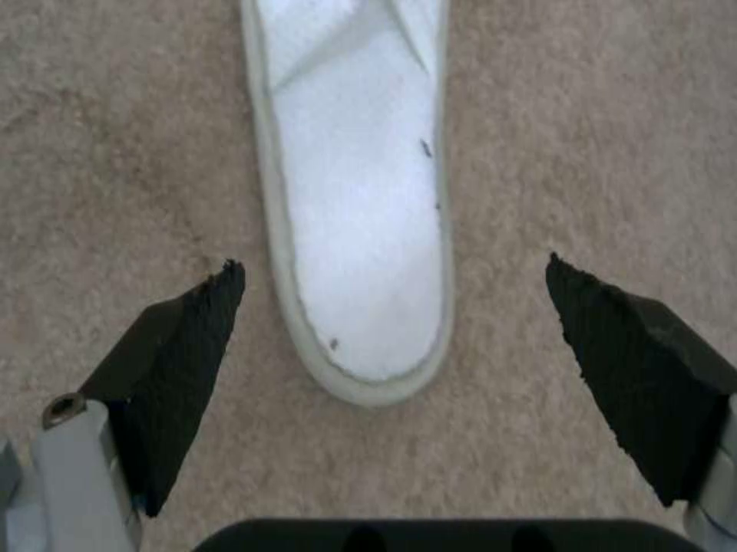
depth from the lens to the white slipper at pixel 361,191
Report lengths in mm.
177
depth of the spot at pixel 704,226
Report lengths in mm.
336
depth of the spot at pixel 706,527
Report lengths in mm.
73
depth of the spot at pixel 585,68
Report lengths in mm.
256
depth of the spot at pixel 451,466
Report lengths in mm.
200
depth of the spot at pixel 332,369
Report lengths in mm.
168
